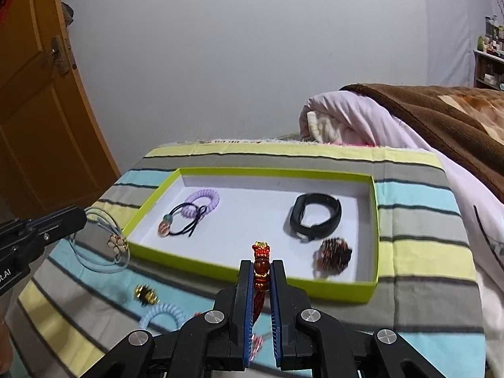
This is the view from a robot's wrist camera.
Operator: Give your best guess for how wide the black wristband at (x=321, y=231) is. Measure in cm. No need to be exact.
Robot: Approximately 5 centimeters.
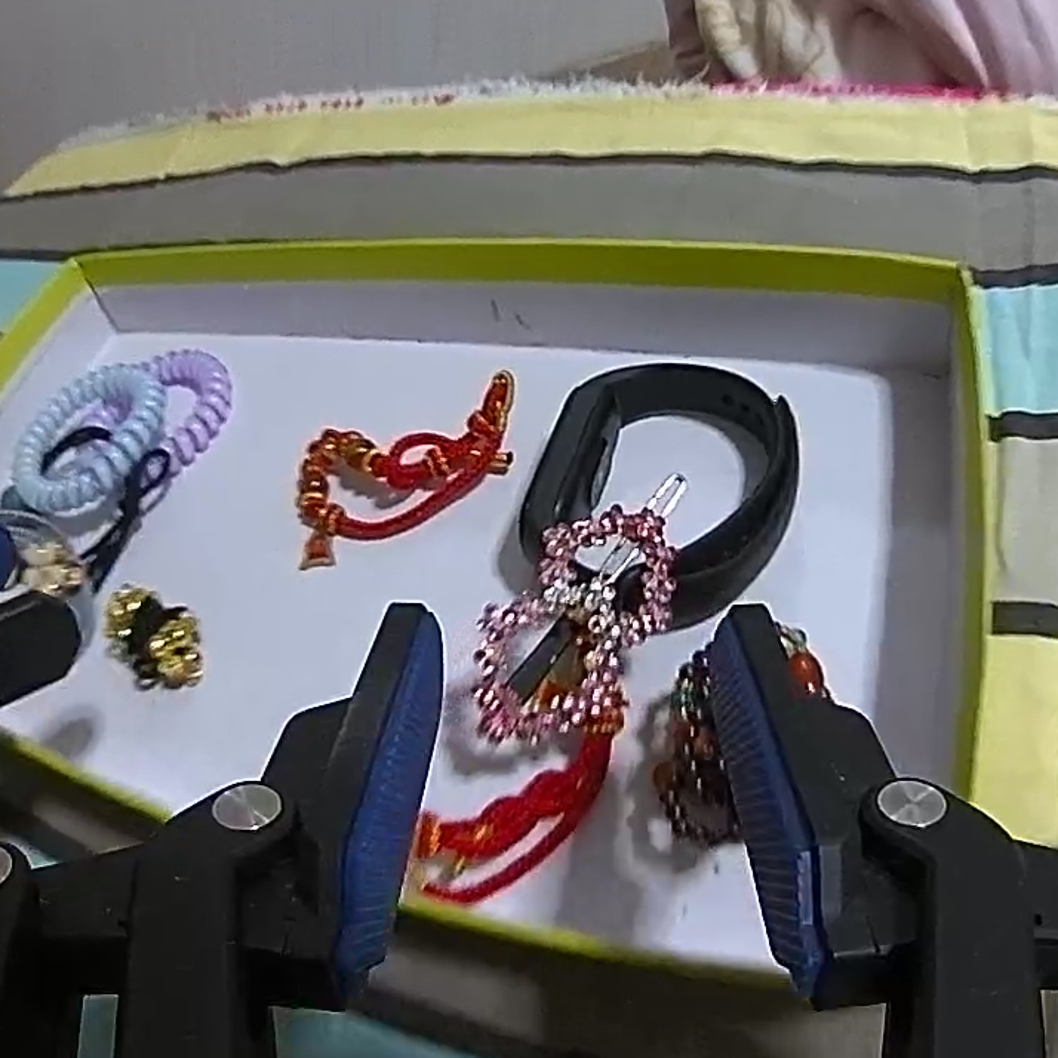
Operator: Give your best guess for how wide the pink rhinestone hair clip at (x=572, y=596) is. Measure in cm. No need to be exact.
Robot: Approximately 3 centimeters.
